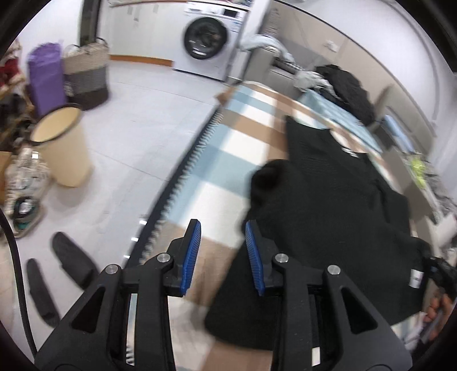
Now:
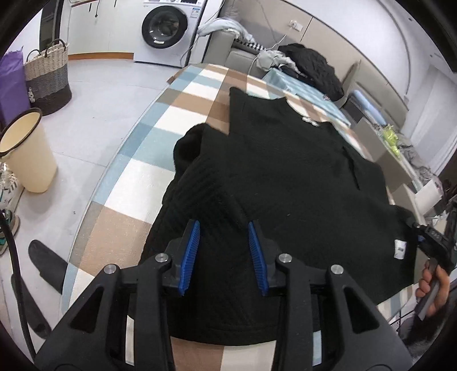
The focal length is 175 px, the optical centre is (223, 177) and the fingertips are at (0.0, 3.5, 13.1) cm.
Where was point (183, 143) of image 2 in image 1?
[262, 175]
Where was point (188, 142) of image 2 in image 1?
[267, 174]
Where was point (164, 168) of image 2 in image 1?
[236, 193]
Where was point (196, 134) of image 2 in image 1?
[275, 168]
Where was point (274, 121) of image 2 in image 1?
[322, 152]
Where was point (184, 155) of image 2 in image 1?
[259, 184]
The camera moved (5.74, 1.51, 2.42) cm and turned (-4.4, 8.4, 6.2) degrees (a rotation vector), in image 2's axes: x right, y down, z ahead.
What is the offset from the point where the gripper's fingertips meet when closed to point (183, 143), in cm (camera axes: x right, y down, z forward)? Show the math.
Same point in image 1: (262, 175)
Lens distortion: small
Without the rotation = (262, 175) rotated by (4.4, -8.4, -6.2) degrees = (235, 159)
Disparity in x = 235 - 183 = 52 px
Pixels from centre = 235 - 223 = 12 px
Depth = (focal length · move right - pixels from centre · move ahead) / disparity = (175 · 5.74 - 12 · 2.42) / 52 = (1004.5 - 29.04) / 52 = 975.46 / 52 = 18.8 cm
Right of the camera ≈ -4.4 cm
Down from the camera ≈ -3.8 cm
From the fingertips = (right, down, depth) - fingertips = (-4.4, -3.8, 18.8) - (0.0, 3.5, 13.1) = (-4.4, -7.3, 5.7) cm
Is that point where the fingertips would close? no
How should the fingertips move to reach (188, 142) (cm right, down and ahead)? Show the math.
Same point in image 1: (267, 174)
Lens distortion: small
Without the rotation = (267, 174) rotated by (4.4, -8.4, -6.2) degrees = (239, 157)
Disparity in x = 239 - 188 = 51 px
Pixels from centre = 239 - 223 = 16 px
Depth = (focal length · move right - pixels from centre · move ahead) / disparity = (175 · 5.74 - 16 · 2.42) / 51 = (1004.5 - 38.72) / 51 = 965.78 / 51 = 18.9 cm
Right of the camera ≈ -3.9 cm
Down from the camera ≈ -3.9 cm
From the fingertips = (right, down, depth) - fingertips = (-3.9, -3.9, 18.9) - (0.0, 3.5, 13.1) = (-3.9, -7.4, 5.8) cm
Is that point where the fingertips would close? no
